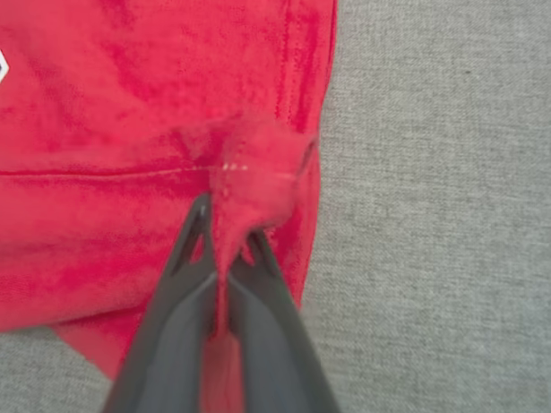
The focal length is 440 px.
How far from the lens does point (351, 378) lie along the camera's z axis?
0.453 feet

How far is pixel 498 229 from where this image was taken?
0.485 feet

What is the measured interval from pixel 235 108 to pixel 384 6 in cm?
7.5

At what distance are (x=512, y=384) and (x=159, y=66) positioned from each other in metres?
0.155

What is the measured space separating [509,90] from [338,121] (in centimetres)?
5.9

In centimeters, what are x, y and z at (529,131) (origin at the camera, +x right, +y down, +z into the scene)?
(8.3, -2.5, 15.7)

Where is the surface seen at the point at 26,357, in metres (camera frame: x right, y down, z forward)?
(-0.086, 0.053, 0.144)

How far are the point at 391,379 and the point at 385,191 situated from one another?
0.057 m

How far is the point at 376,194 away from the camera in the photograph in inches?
6.00

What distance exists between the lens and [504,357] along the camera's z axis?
0.138 metres

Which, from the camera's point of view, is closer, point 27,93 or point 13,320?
point 13,320

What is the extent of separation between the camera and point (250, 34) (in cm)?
17.1

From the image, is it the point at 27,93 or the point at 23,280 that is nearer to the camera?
the point at 23,280

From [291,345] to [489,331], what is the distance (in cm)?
9.3

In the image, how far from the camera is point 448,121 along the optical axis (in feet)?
0.524

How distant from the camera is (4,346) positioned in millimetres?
145

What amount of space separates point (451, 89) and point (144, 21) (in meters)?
0.121

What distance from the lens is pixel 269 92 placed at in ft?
0.530

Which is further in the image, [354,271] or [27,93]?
[27,93]

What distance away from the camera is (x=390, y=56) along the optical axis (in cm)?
16.9

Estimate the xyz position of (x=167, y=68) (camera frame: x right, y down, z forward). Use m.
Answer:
(-0.043, -0.054, 0.166)
